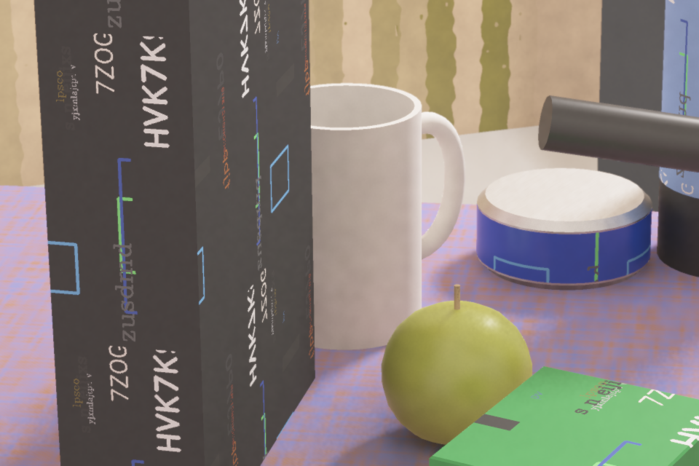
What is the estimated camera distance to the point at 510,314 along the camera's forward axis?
1.133 meters

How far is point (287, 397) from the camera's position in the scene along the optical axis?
1020 millimetres

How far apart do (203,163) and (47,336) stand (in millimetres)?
265

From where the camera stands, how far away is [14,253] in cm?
121.3

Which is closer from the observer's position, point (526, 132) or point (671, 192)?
point (671, 192)

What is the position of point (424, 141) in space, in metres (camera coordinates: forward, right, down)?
(4.109, 0.126, -0.154)

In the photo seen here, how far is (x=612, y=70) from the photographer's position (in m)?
3.604

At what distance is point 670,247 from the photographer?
1183 mm

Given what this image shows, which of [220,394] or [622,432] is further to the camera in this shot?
[220,394]

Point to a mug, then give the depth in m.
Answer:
(373, 209), 1.075 m

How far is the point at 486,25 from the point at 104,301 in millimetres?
3235

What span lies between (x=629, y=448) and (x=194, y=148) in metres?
0.185

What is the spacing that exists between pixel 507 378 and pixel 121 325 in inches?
6.73

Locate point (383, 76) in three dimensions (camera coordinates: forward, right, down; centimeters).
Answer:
(405.6, 5.6, -26.1)

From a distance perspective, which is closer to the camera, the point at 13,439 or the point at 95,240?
the point at 95,240

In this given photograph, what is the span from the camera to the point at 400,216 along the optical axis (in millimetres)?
1084

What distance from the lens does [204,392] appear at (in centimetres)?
89.6

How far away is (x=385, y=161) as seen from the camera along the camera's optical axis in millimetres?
1069
